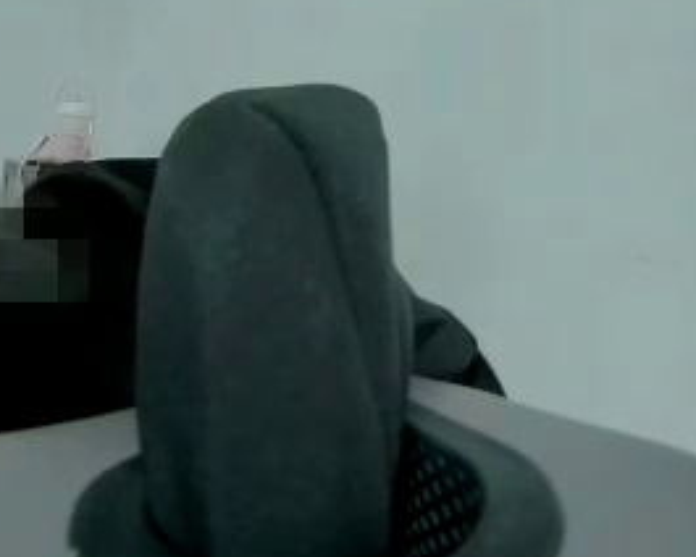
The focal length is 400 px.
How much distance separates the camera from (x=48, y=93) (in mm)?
1061

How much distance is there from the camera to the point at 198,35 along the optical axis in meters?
0.84

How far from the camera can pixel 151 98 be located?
3.231 feet

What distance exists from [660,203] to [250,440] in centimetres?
58.3

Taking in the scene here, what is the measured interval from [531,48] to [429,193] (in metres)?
0.28

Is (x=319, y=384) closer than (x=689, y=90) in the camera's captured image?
Yes

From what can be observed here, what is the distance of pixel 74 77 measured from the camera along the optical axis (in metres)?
1.11

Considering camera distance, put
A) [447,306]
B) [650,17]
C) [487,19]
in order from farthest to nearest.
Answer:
1. [447,306]
2. [487,19]
3. [650,17]

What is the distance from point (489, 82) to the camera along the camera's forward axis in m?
0.53

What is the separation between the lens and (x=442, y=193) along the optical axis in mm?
613

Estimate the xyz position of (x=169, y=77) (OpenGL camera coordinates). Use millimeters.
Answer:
(-497, 528, -927)

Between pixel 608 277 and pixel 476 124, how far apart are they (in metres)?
0.29

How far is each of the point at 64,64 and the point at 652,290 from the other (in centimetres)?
169.7

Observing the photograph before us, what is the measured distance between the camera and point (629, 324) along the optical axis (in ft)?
1.66

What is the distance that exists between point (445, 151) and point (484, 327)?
28.4cm

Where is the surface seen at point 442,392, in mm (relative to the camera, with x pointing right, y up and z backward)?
(24, -30, -106)

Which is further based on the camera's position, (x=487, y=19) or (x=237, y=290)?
(x=487, y=19)

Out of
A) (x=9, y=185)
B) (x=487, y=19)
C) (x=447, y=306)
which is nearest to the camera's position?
(x=487, y=19)

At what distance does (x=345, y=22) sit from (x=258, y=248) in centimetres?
72.3

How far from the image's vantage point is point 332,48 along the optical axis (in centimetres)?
65.7

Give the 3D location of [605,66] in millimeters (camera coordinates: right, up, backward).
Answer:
(362, 269, -439)

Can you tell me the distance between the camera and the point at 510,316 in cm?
59.8

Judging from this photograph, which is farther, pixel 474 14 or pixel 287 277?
pixel 474 14
